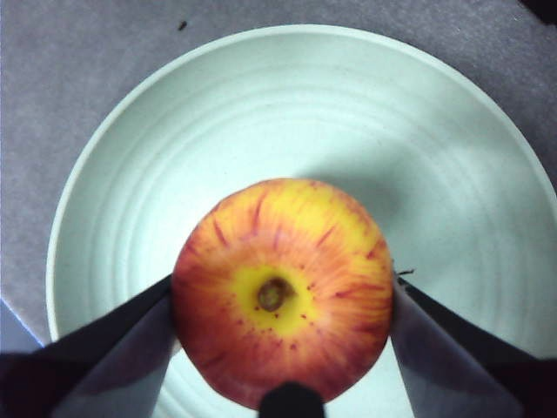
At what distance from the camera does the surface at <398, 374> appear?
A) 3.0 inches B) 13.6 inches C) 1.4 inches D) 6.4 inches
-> D) 6.4 inches
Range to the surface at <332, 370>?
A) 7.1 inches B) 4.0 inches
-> B) 4.0 inches
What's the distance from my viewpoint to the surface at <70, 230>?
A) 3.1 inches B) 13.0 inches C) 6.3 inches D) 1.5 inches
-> C) 6.3 inches
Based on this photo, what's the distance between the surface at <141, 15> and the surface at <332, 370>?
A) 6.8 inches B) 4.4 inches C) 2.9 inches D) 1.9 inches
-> A) 6.8 inches
